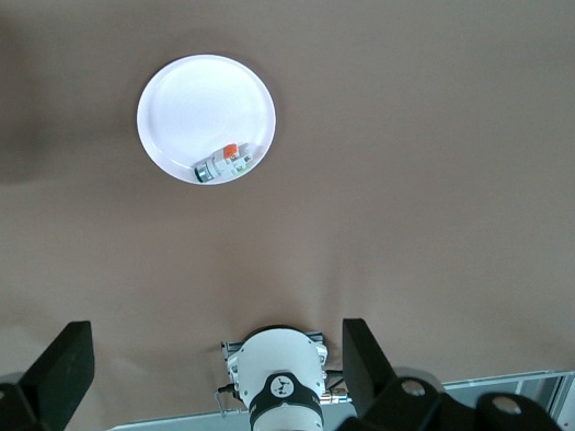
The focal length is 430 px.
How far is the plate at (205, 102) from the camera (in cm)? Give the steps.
Real size ≈ 18.6 cm
Edge pixels: (137, 119), (275, 119)
Size in the image = 275 - 137 = 138 px
Depth = focal length · real size / size in the image = 430 · 18.6 / 138 = 58.0 cm
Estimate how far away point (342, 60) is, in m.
0.558
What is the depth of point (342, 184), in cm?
64.7
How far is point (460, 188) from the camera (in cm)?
66.2
